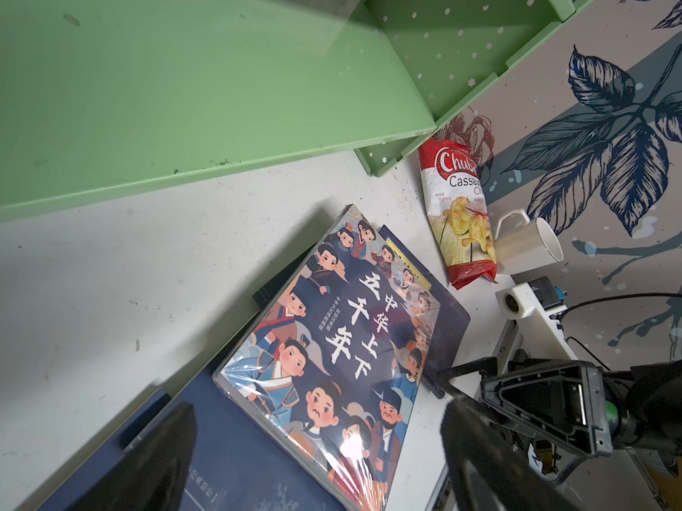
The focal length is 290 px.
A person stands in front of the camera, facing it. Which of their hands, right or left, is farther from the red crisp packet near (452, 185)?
right
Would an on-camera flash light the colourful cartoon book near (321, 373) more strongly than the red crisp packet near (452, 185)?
yes
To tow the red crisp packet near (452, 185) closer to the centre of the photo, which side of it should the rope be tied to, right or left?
left
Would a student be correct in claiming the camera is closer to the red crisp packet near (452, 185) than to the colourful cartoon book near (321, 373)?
no
